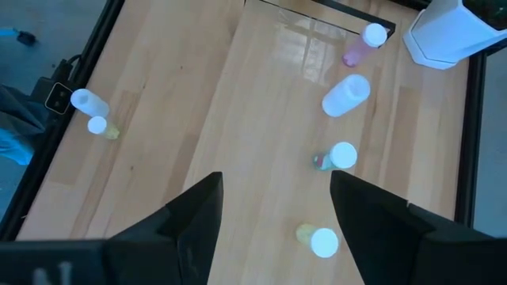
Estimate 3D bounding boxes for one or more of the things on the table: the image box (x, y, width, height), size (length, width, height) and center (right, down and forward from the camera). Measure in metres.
white plastic bottle: [322, 74, 49, 43], [0.031, 0.031, 0.063], [0.105, -0.050, 0.304] m
small bottle with white cap: [342, 23, 45, 44], [0.026, 0.025, 0.062], [0.136, -0.118, 0.321] m

